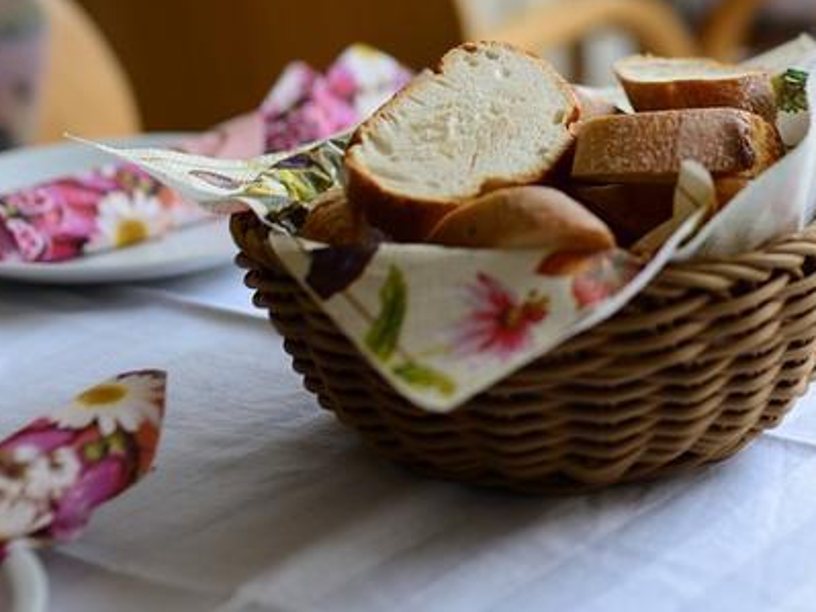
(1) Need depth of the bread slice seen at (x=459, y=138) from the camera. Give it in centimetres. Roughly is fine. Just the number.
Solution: 114
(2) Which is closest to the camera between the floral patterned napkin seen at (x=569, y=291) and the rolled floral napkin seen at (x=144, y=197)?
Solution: floral patterned napkin
